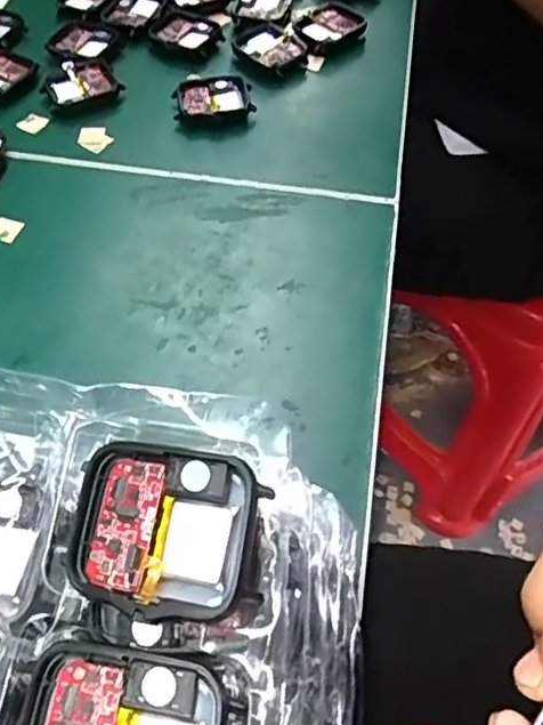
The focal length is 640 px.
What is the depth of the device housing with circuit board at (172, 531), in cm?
15.1
